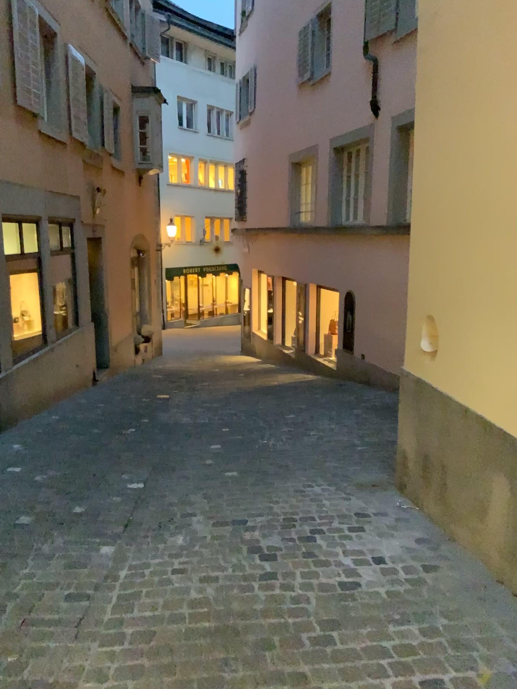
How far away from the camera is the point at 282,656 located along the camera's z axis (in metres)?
2.30

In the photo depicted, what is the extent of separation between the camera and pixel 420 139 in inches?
142

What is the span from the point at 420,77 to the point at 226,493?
3004 mm

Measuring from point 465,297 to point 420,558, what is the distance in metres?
1.40

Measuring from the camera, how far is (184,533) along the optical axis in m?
3.55

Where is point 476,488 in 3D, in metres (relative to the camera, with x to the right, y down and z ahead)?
(1.13, 0.74, 3.09)

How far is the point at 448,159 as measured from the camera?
334 cm

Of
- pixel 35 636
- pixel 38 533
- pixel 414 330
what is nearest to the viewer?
pixel 35 636

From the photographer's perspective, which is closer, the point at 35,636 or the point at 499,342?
the point at 35,636

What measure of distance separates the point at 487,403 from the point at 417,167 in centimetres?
154

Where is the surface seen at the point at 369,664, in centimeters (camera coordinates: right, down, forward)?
(41, 119, 222)

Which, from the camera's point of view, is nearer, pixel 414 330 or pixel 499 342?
pixel 499 342

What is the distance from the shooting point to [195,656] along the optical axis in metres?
2.32

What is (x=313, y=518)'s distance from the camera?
12.2 feet

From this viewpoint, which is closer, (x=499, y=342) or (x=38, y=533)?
(x=499, y=342)

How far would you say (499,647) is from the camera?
230cm

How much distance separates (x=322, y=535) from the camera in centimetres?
344

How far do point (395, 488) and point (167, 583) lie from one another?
195 cm

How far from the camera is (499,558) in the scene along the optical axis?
2.85 m

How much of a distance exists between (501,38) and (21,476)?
13.8ft

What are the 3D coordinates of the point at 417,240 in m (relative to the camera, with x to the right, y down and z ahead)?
(0.98, -0.64, 3.68)

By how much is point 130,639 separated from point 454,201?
2.70 m

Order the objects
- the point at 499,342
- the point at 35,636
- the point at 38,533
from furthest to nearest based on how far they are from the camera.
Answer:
1. the point at 38,533
2. the point at 499,342
3. the point at 35,636
